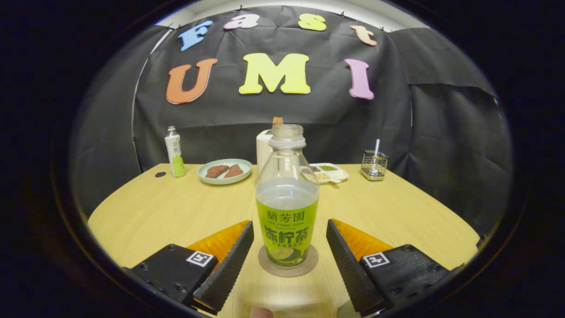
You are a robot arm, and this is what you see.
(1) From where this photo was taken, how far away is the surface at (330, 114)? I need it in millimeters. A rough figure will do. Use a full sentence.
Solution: From the viewpoint of this photo, the surface at (330, 114) is 665 mm away.
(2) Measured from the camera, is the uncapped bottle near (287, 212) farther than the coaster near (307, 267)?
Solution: no
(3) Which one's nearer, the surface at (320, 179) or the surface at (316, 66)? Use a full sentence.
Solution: Looking at the surface at (320, 179) and the surface at (316, 66), what sits nearer the lens is the surface at (320, 179).
